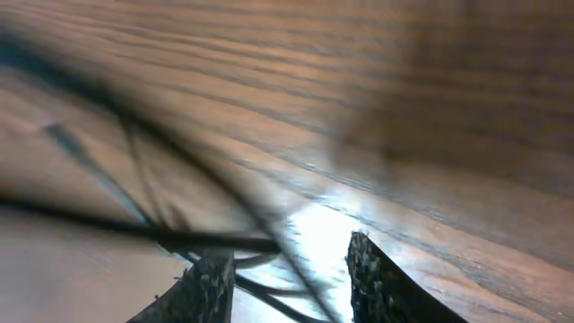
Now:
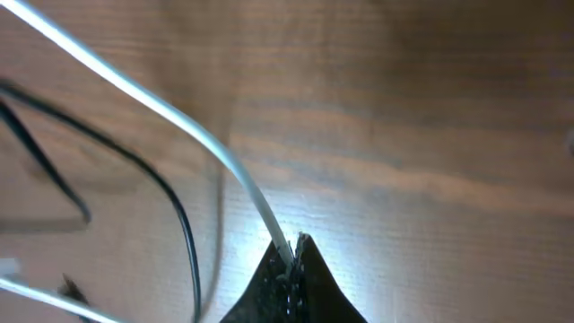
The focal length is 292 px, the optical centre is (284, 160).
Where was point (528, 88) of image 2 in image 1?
out of view
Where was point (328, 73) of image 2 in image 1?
[521, 148]
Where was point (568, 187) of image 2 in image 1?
out of view
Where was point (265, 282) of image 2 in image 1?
on the gripper
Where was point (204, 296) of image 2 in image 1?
out of view
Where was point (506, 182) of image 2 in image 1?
out of view
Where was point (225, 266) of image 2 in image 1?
out of view
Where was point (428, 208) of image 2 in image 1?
out of view
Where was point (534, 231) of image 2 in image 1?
out of view
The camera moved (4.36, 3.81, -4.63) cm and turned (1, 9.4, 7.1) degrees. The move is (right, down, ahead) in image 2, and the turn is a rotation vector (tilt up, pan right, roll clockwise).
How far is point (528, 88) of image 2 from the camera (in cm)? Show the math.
Match in image 1: out of view, so can't triangulate
Estimated depth ≈ 14.6 cm
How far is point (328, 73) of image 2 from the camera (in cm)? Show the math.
Match in image 1: (521, 148)
Lens distortion: small
Without the rotation = (521, 148) rotated by (-1, -9.4, -7.1) degrees = (448, 131)
Parallax in x = 448 - 328 = 120 px
Pixels from centre = 448 - 284 = 164 px
Depth = (focal length × move right - pixels from centre × move ahead) / parallax = (292 × 4.36 - 164 × (-4.63)) / 120 = (1273.12 - (-759.32)) / 120 = 2032.44 / 120 = 16.9 cm
